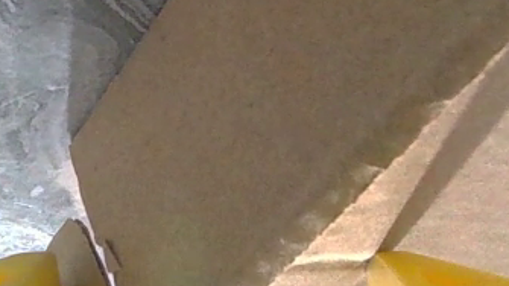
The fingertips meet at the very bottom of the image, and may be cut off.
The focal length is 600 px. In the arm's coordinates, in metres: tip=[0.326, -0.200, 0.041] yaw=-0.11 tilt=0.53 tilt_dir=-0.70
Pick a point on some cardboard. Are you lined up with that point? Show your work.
Cardboard: pixel (319, 108)
Going straight down, the gripper lands at: (208, 281)
Error right in the image ≈ 0.012 m
Error up in the image ≈ 0.039 m
Image right, in the arm's axes = (cos(yaw), sin(yaw)) = (cos(-0.11), sin(-0.11)) = (0.994, -0.110)
Image up, in the arm's axes = (-sin(yaw), cos(yaw)) = (0.110, 0.994)
Move = error right · image right + error up · image up = 0.012 · (0.994, -0.110) + 0.039 · (0.110, 0.994) = (0.016, 0.037) m
Target = tip + move = (0.326, -0.200) + (0.016, 0.037) = (0.342, -0.163) m
Length of the move = √(0.016² + 0.037²) = 0.040 m
Lined up (within 0.02 m)? 0.040 ≥ 0.02, so no
